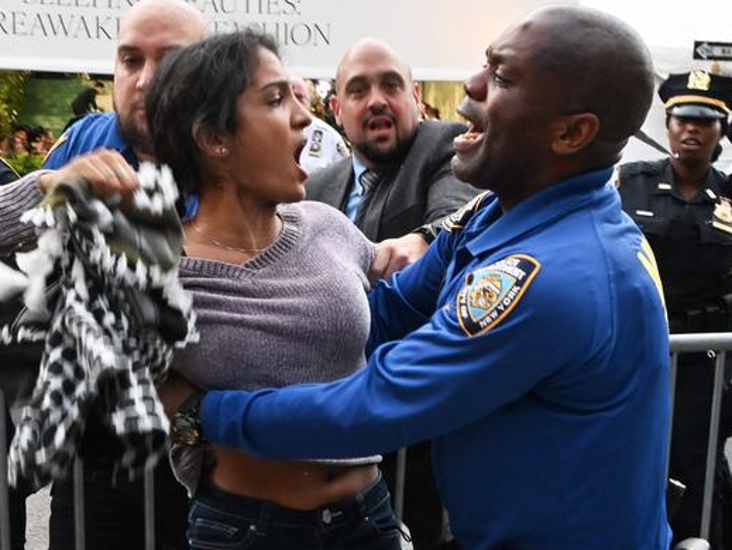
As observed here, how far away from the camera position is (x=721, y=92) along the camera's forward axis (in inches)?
213

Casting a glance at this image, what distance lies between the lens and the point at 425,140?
12.5ft

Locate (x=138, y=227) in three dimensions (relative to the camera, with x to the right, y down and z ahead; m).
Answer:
(-0.33, -0.07, 1.75)

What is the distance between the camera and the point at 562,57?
1.96m

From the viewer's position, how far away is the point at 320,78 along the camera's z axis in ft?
18.4

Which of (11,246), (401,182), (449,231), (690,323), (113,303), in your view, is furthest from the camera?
(690,323)

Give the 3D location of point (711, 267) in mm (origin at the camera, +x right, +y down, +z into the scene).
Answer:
(1420, -32, 4887)

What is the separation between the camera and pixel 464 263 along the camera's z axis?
7.22 feet

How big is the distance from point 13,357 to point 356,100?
2.43 meters

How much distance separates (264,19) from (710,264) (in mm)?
2296

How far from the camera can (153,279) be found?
5.64 feet

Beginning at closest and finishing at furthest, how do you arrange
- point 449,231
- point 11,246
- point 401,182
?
point 11,246 < point 449,231 < point 401,182

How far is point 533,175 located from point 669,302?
301cm

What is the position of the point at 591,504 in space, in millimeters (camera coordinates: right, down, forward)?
(378, 383, 1982)

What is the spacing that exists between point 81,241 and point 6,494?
143cm

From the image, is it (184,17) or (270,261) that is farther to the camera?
(184,17)

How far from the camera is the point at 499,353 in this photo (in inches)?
73.0

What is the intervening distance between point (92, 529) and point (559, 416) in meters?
1.54

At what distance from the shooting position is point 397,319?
242 cm

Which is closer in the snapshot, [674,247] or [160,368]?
[160,368]

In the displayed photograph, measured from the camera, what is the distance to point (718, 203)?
5025 mm

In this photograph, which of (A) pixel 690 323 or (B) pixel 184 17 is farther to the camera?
(A) pixel 690 323

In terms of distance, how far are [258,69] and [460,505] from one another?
0.85m
